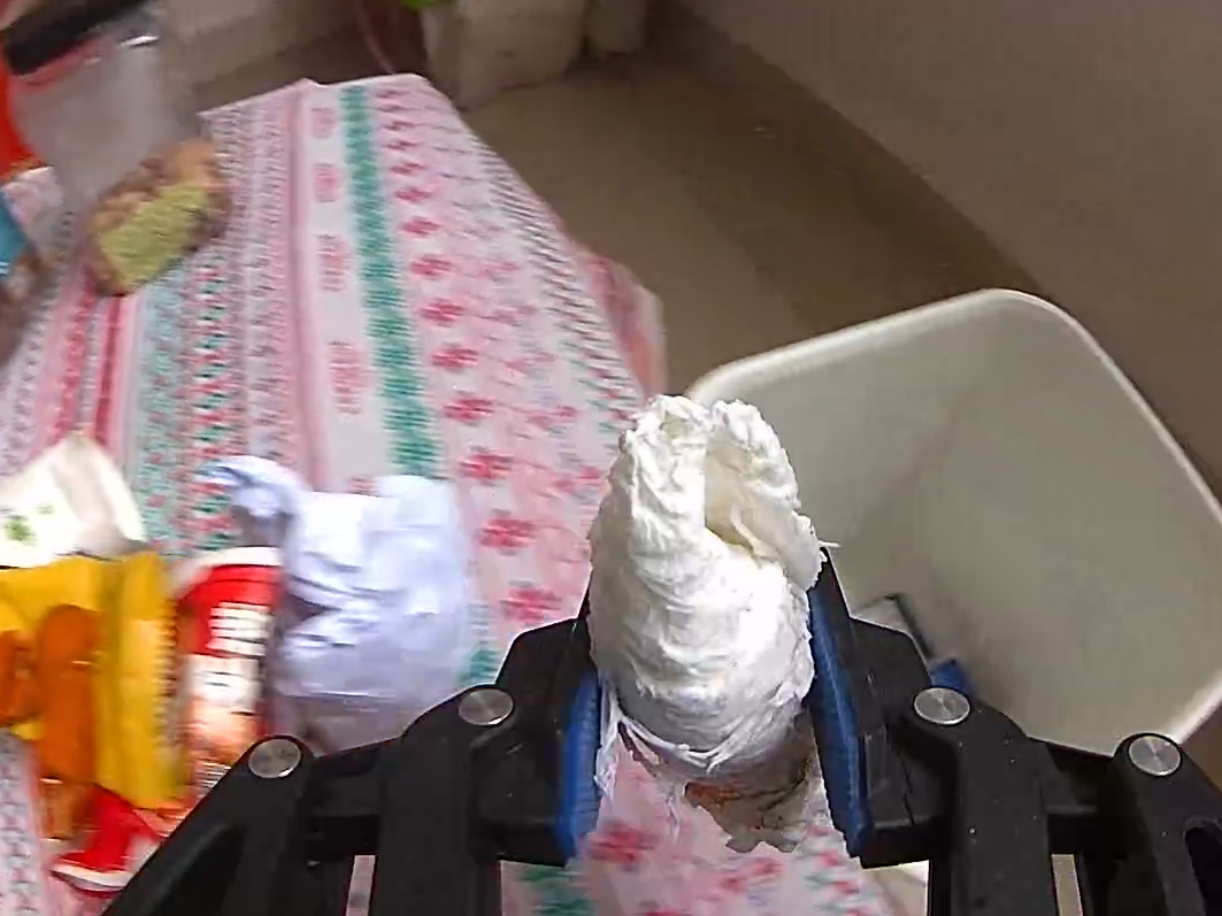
To push the red wrapper at (229,652) away from the crumpled white tissue wad, which side of the red wrapper at (229,652) does my hand go on, right or left, from the camera's view?
Options: right | left
Answer:
right
Which of the two gets the smaller horizontal pixel coordinate, the crumpled white tissue wad or the red wrapper at (229,652)?
Options: the crumpled white tissue wad | the red wrapper
Answer:
the red wrapper
Once the photo is flipped top to bottom, which side of the frame holds the white bin at (1166,490), right or left?
Options: right | left
Answer:
right
With only the camera's flash as light, would the red wrapper at (229,652) receive less flash light than the crumpled white tissue wad?
Options: no | yes
Answer:
yes
Raising the minimum range of a depth filter until one of the crumpled pale wrapper at (373,593) or the crumpled white tissue wad is dropped, which goes first?
Options: the crumpled pale wrapper | the crumpled white tissue wad
Answer:
the crumpled white tissue wad
